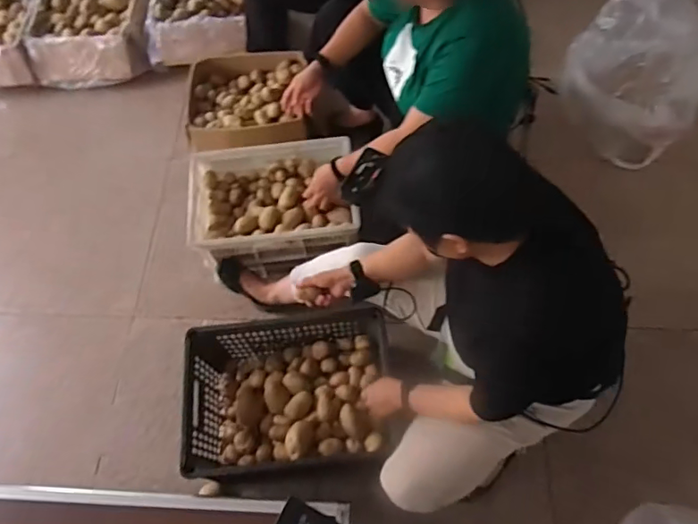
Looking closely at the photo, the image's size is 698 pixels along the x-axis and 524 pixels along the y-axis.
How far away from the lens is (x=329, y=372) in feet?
4.376

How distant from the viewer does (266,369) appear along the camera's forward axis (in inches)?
53.31

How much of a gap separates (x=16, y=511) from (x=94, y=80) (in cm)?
140.3

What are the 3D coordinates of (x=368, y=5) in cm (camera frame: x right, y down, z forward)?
(5.3, -68.9, 138.8)

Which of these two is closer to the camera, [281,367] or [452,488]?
[452,488]

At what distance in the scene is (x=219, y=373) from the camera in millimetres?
1363

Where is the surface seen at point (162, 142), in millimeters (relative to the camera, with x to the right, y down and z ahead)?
(-660, -422, 1823)

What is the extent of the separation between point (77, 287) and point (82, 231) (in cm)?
19.6

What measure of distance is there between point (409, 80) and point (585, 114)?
878 millimetres

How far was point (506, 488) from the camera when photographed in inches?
50.75

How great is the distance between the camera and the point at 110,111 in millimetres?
1862

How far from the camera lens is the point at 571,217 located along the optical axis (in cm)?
88.3

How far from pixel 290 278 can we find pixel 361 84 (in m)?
0.687

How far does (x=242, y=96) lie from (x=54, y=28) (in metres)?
0.730

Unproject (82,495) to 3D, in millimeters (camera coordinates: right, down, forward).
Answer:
(-625, 549, 1210)

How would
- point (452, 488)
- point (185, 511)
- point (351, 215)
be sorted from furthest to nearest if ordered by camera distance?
point (351, 215) > point (185, 511) > point (452, 488)

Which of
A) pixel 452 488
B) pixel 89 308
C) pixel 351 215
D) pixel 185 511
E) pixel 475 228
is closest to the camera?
pixel 475 228

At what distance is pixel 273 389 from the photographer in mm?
1292

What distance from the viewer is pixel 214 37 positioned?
1.763m

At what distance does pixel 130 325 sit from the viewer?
5.120 feet

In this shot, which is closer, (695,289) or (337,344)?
(337,344)

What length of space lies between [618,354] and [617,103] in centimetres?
113.3

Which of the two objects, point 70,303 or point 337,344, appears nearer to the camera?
point 337,344
